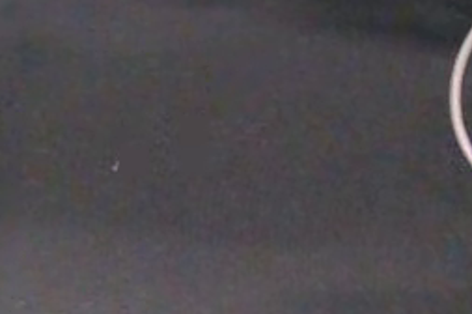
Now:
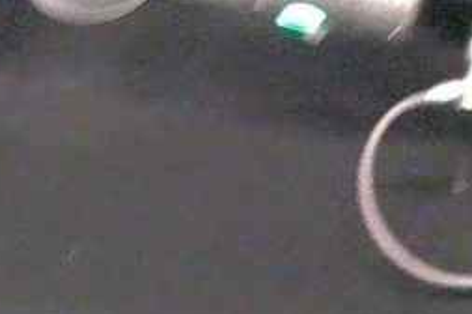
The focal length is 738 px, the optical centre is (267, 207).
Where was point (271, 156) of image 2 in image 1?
[336, 69]
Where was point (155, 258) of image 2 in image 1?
[207, 175]
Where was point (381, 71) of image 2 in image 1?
out of view
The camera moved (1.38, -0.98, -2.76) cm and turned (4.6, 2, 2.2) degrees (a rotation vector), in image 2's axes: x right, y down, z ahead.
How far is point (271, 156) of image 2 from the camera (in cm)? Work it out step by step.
In image 1: (336, 69)
Lens distortion: small
With the camera's turn undone = (336, 69) rotated by (-4.6, -2, -2.2) degrees = (305, 128)
Shift in x = 305 − 271 = 34 px
Pixels from centre = 305 − 267 = 38 px
Depth = (focal length × move right − pixels from centre × move ahead) ÷ shift = (738 × 1.38 − 38 × (-2.76)) ÷ 34 = (1018.44 − (-104.88)) ÷ 34 = 1123.32 ÷ 34 = 33.0 cm
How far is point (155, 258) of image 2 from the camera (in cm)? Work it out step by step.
In image 1: (207, 175)
Lens distortion: small
With the camera's turn undone = (207, 175) rotated by (-4.6, -2, -2.2) degrees = (181, 237)
Shift in x = 181 − 155 = 26 px
Pixels from centre = 181 − 267 = -86 px
Depth = (focal length × move right − pixels from centre × move ahead) ÷ shift = (738 × 1.38 − (-86) × (-2.76)) ÷ 26 = (1018.44 − 237.36) ÷ 26 = 781.08 ÷ 26 = 30.0 cm
